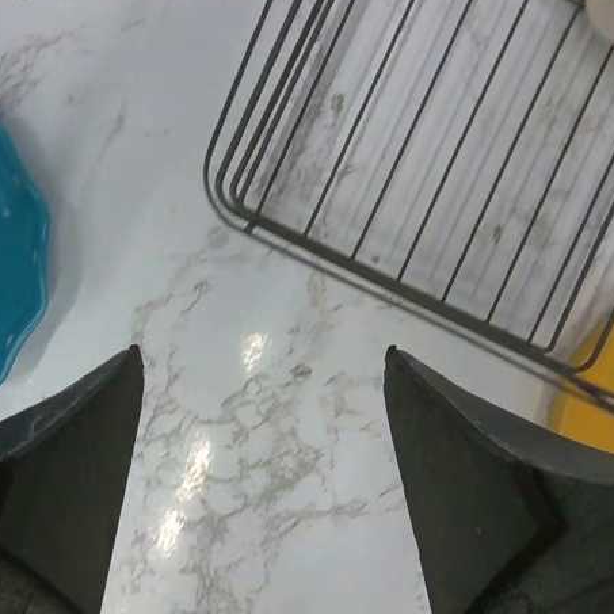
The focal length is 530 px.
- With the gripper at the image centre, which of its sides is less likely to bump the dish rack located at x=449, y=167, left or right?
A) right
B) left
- B
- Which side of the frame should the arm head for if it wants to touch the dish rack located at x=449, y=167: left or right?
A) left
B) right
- B
